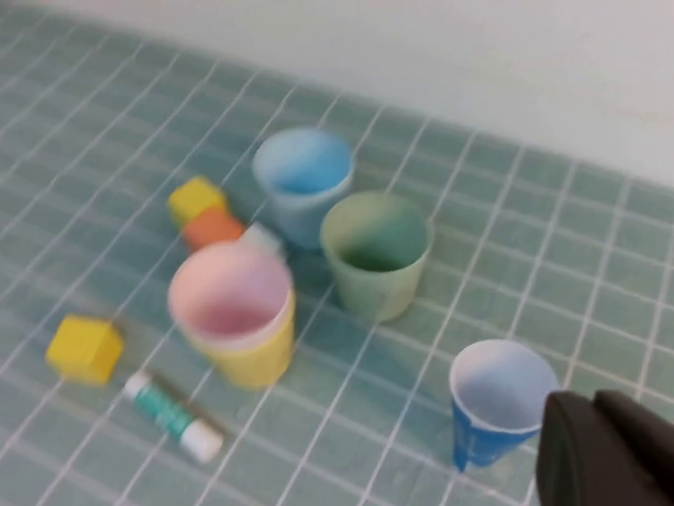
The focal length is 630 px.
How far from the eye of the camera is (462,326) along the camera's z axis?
20.09 inches

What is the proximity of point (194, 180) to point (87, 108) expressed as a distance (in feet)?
0.666

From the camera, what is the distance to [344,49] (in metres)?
0.631

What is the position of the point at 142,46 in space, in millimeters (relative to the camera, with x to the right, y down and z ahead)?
(-213, -246, 731)

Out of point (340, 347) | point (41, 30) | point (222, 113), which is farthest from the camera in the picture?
point (41, 30)

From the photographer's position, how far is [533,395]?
13.91 inches

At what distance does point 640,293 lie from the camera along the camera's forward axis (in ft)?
1.726

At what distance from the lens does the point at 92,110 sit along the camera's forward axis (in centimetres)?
66.8

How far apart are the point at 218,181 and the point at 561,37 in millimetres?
325

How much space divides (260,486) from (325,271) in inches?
7.28

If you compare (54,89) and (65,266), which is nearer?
(65,266)

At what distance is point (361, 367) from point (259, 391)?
0.080 m

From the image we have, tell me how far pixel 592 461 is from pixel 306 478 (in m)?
0.382

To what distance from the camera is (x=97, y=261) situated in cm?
55.3

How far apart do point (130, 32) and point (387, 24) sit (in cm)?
32.7

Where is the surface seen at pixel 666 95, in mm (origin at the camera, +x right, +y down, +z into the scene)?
(276, -137, 525)

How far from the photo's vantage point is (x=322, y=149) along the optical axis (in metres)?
0.530

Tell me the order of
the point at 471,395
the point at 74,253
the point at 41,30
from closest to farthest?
the point at 471,395 → the point at 74,253 → the point at 41,30

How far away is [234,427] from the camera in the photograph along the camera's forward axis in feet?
1.526

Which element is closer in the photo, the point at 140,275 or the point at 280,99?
the point at 140,275

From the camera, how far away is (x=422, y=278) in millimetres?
537

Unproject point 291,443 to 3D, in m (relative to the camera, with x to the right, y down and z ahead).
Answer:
(-0.027, 0.130, 0.458)

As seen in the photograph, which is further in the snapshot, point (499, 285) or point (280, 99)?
point (280, 99)
